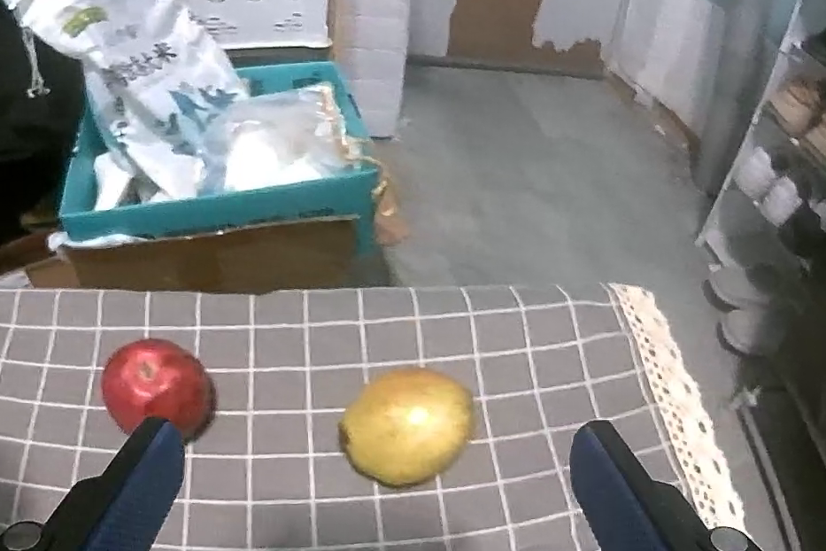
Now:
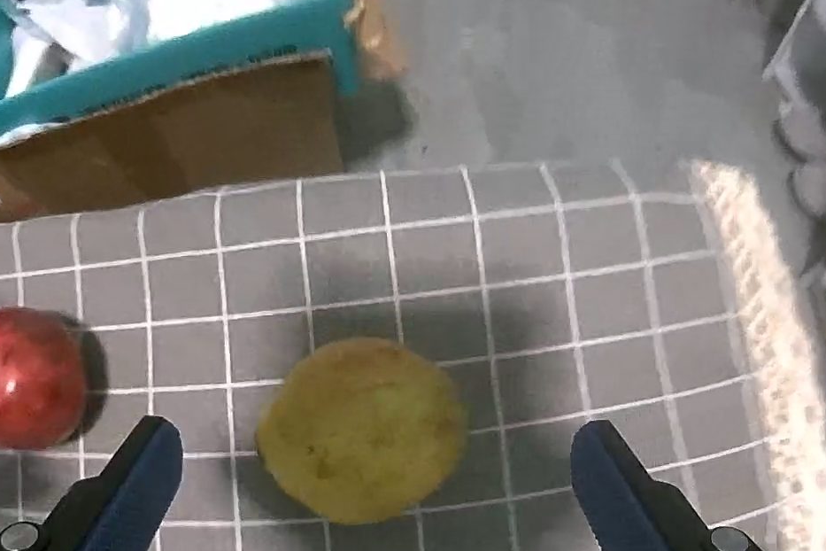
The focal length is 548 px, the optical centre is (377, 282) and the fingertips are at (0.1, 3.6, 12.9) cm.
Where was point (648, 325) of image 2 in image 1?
[583, 379]
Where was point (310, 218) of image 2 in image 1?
[367, 310]
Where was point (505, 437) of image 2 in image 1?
[493, 446]
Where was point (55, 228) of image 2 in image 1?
[182, 300]
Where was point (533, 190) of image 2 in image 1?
[506, 300]
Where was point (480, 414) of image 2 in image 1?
[476, 432]
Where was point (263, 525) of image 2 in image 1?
[331, 502]
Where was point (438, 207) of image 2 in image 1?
[448, 308]
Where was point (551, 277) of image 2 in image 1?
[519, 351]
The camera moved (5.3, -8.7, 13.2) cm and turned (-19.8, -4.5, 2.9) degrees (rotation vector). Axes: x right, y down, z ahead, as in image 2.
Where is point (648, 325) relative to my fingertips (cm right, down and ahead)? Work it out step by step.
Same point in image 1: (583, 379)
Lens distortion: large, but it mostly cancels out here
Without the rotation = (583, 379) rotated by (19.8, 4.5, -2.9) degrees = (635, 176)
Parallax in y = 176 − 325 = -149 px
Pixels from centre = 176 − 282 = -106 px
Depth = (focal length × move down − pixels from centre × move ahead) ÷ parallax = (548 × (-8.7) − (-106) × 13.2) ÷ (-149) = (-4767.6 − (-1399.2)) ÷ (-149) = -3368.4 ÷ (-149) = 22.6 cm
Right of the camera ≈ 12.3 cm
Down from the camera ≈ 2.0 cm
From the fingertips = (right, down, depth) − fingertips = (12.3, 2.0, 22.6) − (0.1, 3.6, 12.9) = (12.2, -1.6, 9.7) cm
Would the fingertips close on that exact spot? no
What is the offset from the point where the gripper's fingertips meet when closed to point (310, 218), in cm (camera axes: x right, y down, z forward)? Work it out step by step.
Same point in image 1: (367, 310)
Lens distortion: small
Without the rotation = (367, 310) rotated by (19.8, 4.5, -2.9) degrees = (408, 115)
Parallax in y = 115 − 218 = -103 px
Pixels from centre = 115 − 282 = -167 px
Depth = (focal length × move down − pixels from centre × move ahead) ÷ parallax = (548 × (-8.7) − (-167) × 13.2) ÷ (-103) = (-4767.6 − (-2204.4)) ÷ (-103) = -2563.2 ÷ (-103) = 24.9 cm
Right of the camera = (x − centre x) × depth ÷ focal length = (310 − 377) × 24.9 ÷ 548 = -3.0 cm
Down from the camera = (y − centre y) × depth ÷ focal length = (218 − 282) × 24.9 ÷ 548 = -2.9 cm
From the fingertips = (right, down, depth) − fingertips = (-3.0, -2.9, 24.9) − (0.1, 3.6, 12.9) = (-3.1, -6.5, 12.0) cm
Would the fingertips close on that exact spot? no
